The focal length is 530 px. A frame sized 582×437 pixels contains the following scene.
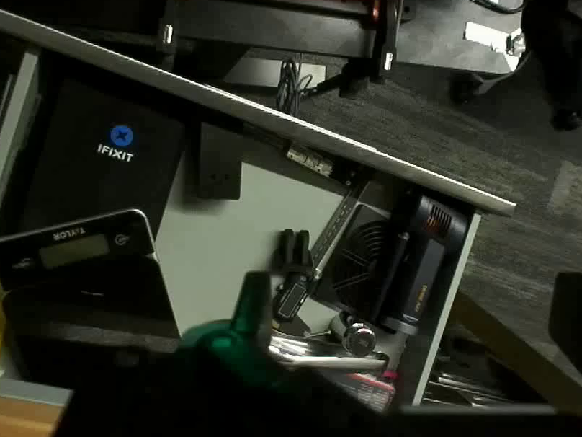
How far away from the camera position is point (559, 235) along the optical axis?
5.471 feet

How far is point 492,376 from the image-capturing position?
3.549ft

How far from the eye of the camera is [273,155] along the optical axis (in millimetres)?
609

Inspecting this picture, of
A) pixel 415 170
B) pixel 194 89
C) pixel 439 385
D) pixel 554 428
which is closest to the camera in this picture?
pixel 554 428

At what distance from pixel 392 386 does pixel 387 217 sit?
0.688 feet

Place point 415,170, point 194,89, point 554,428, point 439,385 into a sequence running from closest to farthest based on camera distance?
point 554,428 → point 194,89 → point 415,170 → point 439,385

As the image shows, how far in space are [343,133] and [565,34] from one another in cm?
60.6

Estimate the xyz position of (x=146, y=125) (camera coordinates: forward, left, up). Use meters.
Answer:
(0.544, 0.146, 0.094)

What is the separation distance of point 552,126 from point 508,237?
372 mm

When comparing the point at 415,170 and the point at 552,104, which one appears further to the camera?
the point at 552,104

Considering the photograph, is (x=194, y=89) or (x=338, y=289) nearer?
(x=194, y=89)

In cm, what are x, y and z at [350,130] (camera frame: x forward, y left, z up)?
(148.0, -16.8, 24.9)

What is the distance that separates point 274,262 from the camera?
0.624m

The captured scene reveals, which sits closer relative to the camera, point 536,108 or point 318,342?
point 318,342

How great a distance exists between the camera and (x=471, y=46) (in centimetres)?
63.1

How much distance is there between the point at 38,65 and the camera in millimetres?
497

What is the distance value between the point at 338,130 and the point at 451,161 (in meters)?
0.364

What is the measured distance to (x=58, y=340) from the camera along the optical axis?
548mm

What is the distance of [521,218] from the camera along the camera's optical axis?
1629 mm

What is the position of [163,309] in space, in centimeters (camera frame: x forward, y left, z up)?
(56.7, 13.5, -9.7)

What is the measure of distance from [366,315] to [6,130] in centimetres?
42.6

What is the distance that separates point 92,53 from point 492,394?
0.889 meters

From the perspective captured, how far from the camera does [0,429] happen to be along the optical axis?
43.2 cm
